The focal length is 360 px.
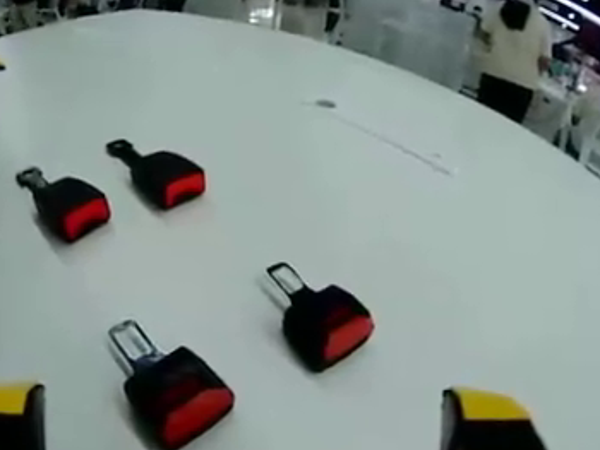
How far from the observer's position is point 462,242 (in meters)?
0.371

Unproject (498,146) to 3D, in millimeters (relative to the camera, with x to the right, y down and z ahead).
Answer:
(426, -163, 674)

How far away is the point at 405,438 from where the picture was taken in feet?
0.642

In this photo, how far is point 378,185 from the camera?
0.424 m

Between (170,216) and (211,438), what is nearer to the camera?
(211,438)

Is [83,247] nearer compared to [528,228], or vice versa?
[83,247]

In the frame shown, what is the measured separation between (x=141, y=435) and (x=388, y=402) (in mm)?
154

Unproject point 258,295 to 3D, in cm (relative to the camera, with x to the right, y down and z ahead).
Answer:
(-3.0, 5.2, 26.4)

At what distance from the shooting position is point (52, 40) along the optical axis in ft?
3.011

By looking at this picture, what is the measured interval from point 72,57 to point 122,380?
88.7 cm

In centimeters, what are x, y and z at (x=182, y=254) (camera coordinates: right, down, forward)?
(-9.4, 2.3, 28.0)

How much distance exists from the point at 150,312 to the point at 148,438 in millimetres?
92

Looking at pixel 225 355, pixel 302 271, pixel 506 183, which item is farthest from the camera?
pixel 506 183

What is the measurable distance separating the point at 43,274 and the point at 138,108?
0.343 meters

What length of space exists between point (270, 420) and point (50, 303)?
174mm

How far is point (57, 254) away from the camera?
0.813 ft

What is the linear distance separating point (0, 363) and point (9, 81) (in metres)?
0.736

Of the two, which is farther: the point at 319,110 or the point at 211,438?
the point at 319,110

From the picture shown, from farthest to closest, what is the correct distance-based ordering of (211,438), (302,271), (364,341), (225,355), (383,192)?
(383,192) → (302,271) → (364,341) → (225,355) → (211,438)

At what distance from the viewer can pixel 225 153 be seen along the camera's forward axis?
418 millimetres

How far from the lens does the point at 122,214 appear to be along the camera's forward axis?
30.0cm

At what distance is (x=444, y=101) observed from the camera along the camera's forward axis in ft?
2.782

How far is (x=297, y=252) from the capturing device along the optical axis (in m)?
0.308
